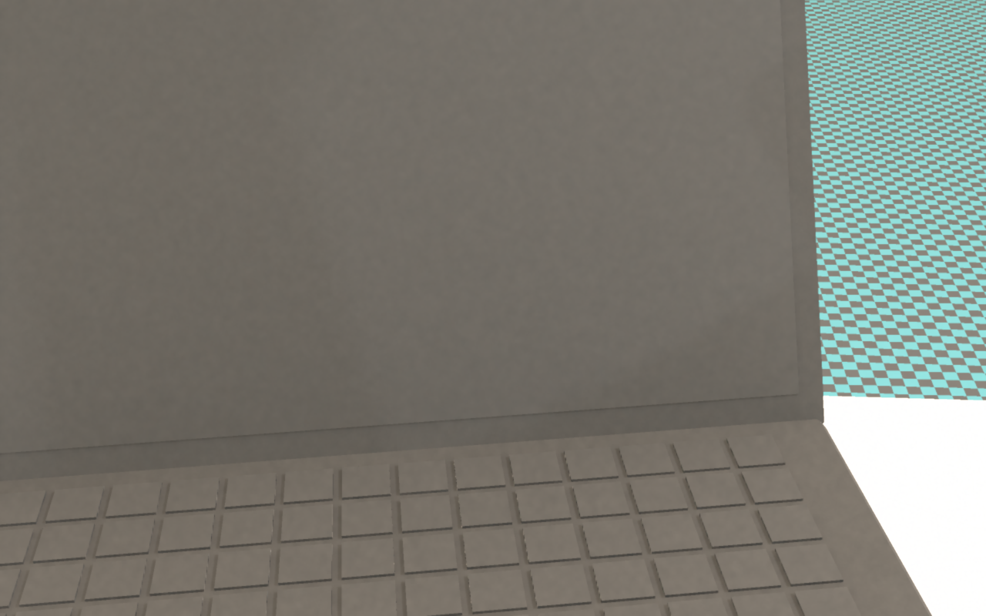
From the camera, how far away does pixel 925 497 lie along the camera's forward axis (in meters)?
0.423

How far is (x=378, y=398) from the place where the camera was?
0.429 m

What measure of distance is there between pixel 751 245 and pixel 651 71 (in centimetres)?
7.0

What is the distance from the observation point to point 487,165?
42.8cm

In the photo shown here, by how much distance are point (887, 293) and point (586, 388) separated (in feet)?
5.905

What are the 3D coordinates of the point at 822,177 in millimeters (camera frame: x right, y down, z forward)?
(667, -265, 2523)

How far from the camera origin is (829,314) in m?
2.062

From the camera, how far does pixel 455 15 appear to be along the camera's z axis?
1.391 ft

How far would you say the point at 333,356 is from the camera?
427 millimetres

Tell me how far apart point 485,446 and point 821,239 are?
6.439 ft

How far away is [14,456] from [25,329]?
4.4 cm

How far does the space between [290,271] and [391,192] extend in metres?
0.044

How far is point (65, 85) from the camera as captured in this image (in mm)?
415

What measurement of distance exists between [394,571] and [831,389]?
159.2 cm

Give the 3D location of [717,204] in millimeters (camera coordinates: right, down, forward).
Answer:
(78, -36, 435)

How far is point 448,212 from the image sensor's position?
427 mm

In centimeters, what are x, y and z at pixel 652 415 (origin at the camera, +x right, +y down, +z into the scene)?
(5.6, 3.8, 43.8)

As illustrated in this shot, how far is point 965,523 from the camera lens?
41.1 centimetres
